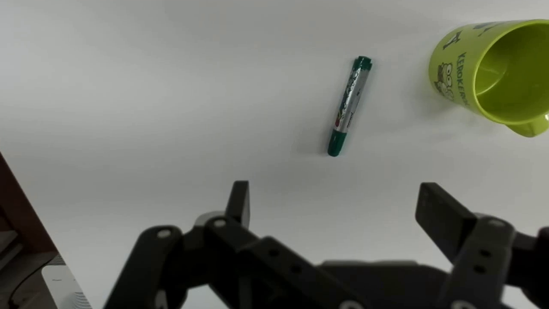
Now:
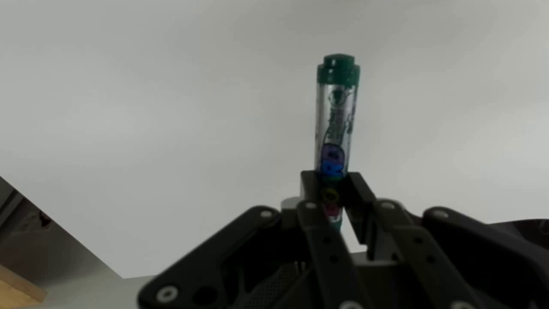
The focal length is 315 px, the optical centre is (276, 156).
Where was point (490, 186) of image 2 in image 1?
hidden
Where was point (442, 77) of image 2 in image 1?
hidden
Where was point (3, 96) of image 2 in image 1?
[100, 176]
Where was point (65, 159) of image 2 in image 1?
[128, 232]
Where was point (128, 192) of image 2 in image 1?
hidden
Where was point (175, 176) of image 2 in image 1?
hidden
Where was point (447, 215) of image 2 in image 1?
on the gripper
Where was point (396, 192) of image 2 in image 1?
hidden
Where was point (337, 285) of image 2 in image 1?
on the gripper
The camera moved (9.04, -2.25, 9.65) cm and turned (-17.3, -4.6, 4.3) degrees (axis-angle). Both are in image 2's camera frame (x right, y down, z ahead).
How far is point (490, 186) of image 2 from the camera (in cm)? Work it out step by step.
Same point in image 1: hidden, so can't triangulate
Depth by eye ≈ 37.0 cm
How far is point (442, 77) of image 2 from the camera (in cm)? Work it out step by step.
Same point in image 1: hidden, so can't triangulate
Depth by eye ≈ 29.0 cm
